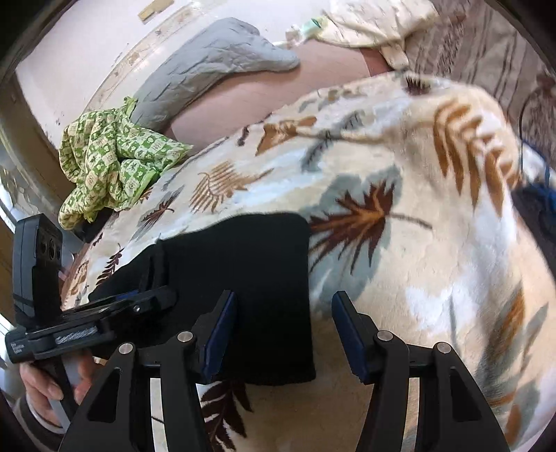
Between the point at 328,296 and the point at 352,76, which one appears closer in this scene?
the point at 328,296

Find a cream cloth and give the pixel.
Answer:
[378, 21]

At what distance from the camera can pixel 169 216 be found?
0.35 meters

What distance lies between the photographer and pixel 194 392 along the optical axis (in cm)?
5.0

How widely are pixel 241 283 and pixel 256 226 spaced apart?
0.174ft

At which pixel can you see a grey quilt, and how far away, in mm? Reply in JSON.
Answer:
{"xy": [208, 66], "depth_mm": 401}

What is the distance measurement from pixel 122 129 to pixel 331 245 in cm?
78.9

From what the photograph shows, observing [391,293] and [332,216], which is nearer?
[391,293]

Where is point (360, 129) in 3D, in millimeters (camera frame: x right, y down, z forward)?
(102, -145, 244)

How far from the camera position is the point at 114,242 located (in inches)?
15.39

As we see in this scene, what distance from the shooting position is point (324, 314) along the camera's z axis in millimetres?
135

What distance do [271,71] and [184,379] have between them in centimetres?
63.3

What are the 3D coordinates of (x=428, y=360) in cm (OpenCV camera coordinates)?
(5.7, 4.8, 6.0)

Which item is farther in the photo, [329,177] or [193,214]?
[193,214]

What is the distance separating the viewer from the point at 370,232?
0.16m

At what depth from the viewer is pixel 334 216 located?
18.7cm

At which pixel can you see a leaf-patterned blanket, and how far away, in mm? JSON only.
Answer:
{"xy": [399, 216], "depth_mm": 156}

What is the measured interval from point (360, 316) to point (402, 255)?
0.227ft

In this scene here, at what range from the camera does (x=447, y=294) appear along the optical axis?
0.10 m

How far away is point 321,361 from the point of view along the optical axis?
0.377 ft

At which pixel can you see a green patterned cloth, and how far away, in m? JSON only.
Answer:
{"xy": [111, 160], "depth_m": 0.463}
